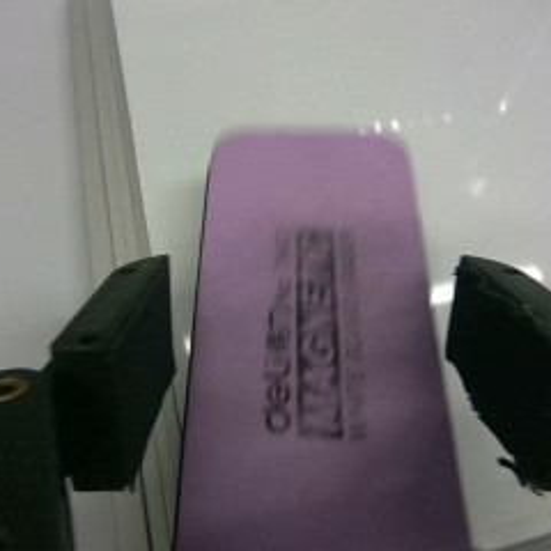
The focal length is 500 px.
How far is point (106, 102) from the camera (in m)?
0.176
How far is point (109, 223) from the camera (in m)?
0.150
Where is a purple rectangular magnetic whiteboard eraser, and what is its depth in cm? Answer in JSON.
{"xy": [317, 455], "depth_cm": 7.8}
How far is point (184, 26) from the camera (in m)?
0.197
